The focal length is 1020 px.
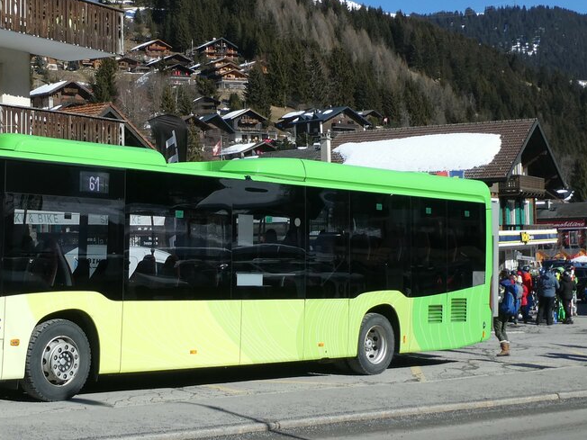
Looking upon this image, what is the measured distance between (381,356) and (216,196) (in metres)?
4.39

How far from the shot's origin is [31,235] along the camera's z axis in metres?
11.6

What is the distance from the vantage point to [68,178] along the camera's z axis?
12110 mm

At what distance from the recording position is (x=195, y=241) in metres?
13.5

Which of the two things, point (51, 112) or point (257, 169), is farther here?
point (51, 112)

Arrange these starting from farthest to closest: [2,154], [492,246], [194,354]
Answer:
[492,246] > [194,354] > [2,154]

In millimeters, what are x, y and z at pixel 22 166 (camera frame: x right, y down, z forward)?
(-3132, -620, 11611)

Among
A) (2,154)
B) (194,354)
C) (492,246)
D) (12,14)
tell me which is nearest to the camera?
(2,154)

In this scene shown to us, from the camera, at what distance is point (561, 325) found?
107 feet

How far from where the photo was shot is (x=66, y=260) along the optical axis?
472 inches

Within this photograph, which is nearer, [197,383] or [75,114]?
[197,383]

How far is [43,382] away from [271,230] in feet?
13.8

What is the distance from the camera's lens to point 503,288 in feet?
69.0

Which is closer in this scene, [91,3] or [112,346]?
[112,346]

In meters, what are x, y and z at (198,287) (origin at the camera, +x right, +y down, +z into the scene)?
(-1.26, 0.89, 13.54)

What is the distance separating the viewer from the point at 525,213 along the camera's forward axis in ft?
214

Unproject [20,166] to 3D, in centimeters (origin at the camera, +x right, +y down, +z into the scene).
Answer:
(-315, -62, 1159)

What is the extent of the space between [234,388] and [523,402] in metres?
3.93

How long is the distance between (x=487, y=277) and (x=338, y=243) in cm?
415

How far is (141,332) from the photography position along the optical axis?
1281 centimetres

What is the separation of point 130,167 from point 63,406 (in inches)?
121

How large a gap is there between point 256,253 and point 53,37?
39.4 feet

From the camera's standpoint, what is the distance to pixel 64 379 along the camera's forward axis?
12.1m
